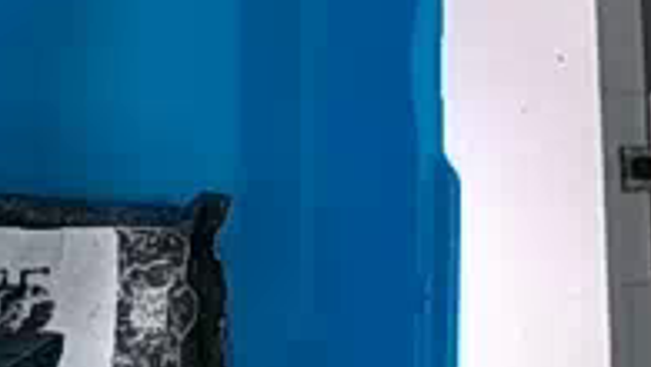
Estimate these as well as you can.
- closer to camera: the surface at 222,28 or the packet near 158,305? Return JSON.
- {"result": "packet near 158,305"}
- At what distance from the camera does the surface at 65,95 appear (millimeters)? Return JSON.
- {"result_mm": 275}
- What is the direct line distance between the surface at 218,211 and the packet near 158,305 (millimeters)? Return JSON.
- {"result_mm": 42}
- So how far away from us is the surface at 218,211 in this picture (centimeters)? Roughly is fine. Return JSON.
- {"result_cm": 28}
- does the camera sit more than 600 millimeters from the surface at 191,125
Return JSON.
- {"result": false}
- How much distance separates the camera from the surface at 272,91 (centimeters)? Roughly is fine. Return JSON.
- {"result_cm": 32}
